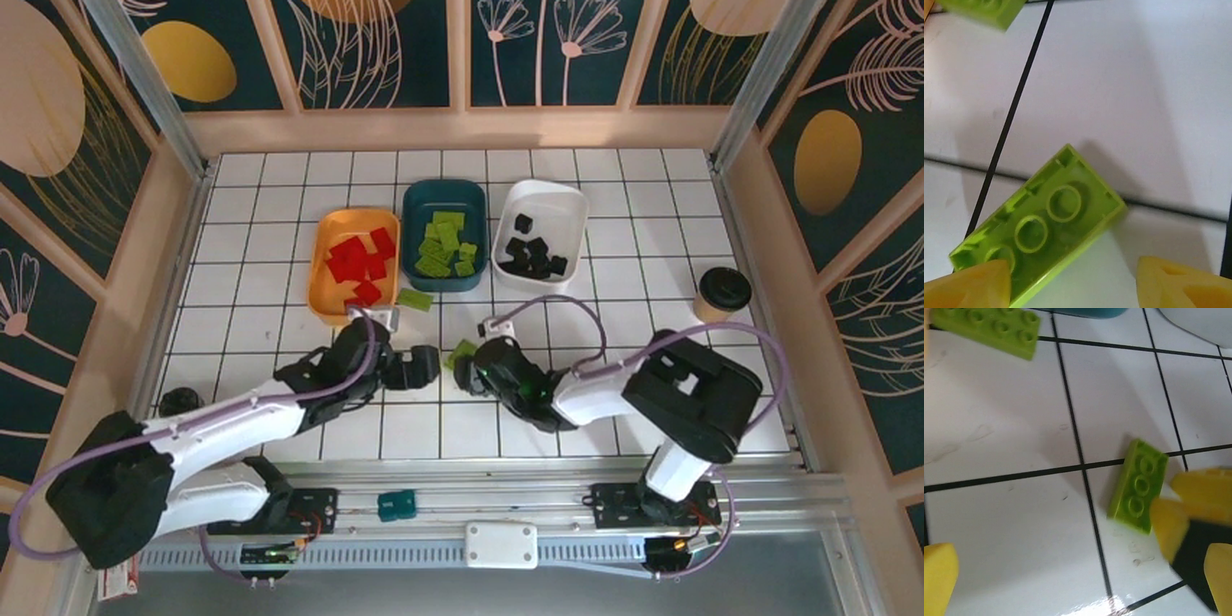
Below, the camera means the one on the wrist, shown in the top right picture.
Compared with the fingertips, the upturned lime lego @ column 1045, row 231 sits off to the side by 9 millimeters to the left.
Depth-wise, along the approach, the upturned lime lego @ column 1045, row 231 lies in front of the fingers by 10 millimeters.
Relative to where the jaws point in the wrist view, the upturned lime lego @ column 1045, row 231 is 10 millimeters up.
